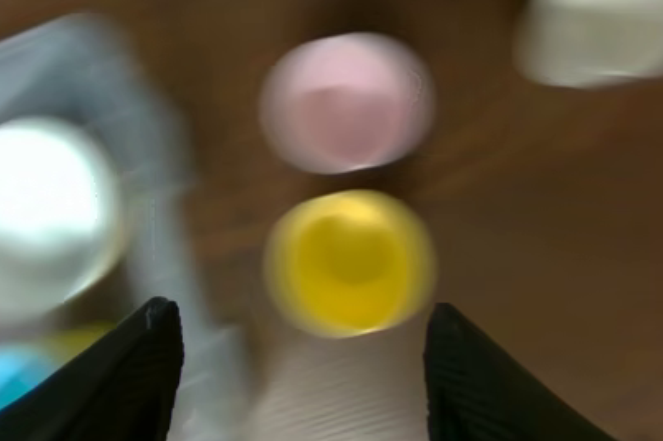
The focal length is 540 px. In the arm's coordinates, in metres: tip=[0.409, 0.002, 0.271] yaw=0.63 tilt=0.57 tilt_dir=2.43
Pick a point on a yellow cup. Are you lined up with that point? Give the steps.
Yellow cup: at (349, 260)
Going straight down, the gripper lands at: (350, 257)
Gap right in the image ≈ 0.000 m
Gap up in the image ≈ -0.002 m
Image right, in the arm's axes = (cos(yaw), sin(yaw)) = (cos(0.63), sin(0.63)) = (0.808, 0.589)
Image up, in the arm's axes = (-sin(yaw), cos(yaw)) = (-0.589, 0.808)
Move = gap right × image right + gap up × image up = 0.000 × (0.808, 0.589) + (-0.002) × (-0.589, 0.808) = (0.001, -0.002) m
New position = tip + move = (0.409, 0.002) + (0.001, -0.002) = (0.410, 0.000) m
Length of the move = √(0.001² + (-0.002)²) = 0.002 m
Lined up (within 0.02 m)? 0.002 < 0.02, so yes
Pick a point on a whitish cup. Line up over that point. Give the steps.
Whitish cup: at (617, 10)
Going straight down, the gripper lands at: (350, 257)
Gap right in the image ≈ 0.159 m
Gap up in the image ≈ 0.147 m
Image right, in the arm's axes = (cos(yaw), sin(yaw)) = (cos(0.63), sin(0.63)) = (0.808, 0.589)
Image up, in the arm's axes = (-sin(yaw), cos(yaw)) = (-0.589, 0.808)
Move = gap right × image right + gap up × image up = 0.159 × (0.808, 0.589) + 0.147 × (-0.589, 0.808) = (0.042, 0.212) m
New position = tip + move = (0.409, 0.002) + (0.042, 0.212) = (0.451, 0.214) m
Length of the move = √(0.042² + 0.212²) = 0.216 m
Already lined up (within 0.02 m)? 0.216 ≥ 0.02, so no
